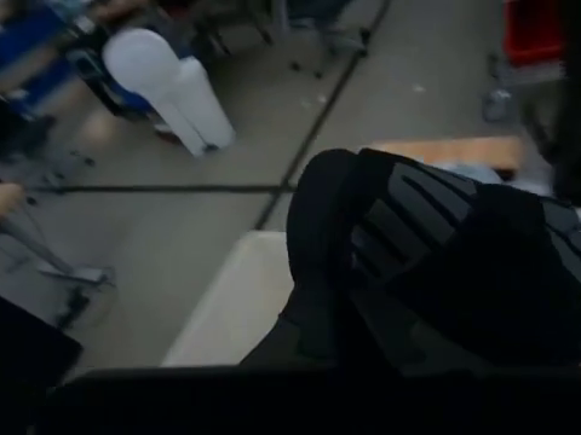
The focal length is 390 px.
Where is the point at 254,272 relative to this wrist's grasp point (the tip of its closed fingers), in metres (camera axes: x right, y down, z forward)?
(-0.063, 0.053, 0.416)

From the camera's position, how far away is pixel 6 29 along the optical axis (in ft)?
11.906

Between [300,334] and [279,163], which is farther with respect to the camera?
[279,163]

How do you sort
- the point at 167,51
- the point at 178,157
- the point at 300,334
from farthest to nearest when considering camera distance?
the point at 178,157, the point at 167,51, the point at 300,334

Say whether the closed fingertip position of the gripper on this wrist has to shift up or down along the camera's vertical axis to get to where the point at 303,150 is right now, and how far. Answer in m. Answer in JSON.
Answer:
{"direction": "up", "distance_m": 0.478}

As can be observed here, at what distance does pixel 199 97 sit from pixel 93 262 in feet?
4.547

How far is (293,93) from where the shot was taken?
327.4cm

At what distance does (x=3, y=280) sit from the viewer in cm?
306.8

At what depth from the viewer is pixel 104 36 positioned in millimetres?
3455

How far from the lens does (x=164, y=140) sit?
12.054ft

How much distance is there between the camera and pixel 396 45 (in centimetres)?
313.1

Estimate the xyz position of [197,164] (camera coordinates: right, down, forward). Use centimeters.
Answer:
(-72.5, -41.3, 312.1)

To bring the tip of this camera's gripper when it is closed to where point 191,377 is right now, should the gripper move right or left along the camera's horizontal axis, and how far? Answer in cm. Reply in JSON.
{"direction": "left", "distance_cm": 2.5}

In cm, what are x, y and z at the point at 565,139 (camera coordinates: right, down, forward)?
(39.3, -11.1, 53.6)

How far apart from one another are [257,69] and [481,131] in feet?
8.126

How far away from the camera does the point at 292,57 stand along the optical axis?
12.247ft

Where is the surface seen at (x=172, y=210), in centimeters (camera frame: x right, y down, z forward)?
(-85.0, -4.7, 287.5)

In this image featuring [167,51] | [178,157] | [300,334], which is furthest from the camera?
[178,157]

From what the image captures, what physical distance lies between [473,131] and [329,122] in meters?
1.001

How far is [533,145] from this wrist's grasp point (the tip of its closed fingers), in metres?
0.752

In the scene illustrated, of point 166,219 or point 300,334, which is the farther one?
point 166,219

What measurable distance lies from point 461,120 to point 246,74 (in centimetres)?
236.7

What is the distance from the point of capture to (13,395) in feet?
6.169

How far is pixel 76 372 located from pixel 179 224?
1.056 meters

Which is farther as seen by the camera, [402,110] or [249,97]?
[249,97]

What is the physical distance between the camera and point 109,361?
82.45 inches

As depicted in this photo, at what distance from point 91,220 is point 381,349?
141.36 inches
